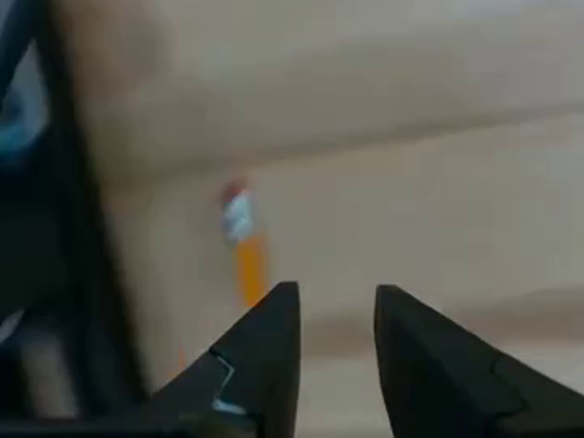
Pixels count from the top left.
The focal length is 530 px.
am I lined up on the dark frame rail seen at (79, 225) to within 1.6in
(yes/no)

No.

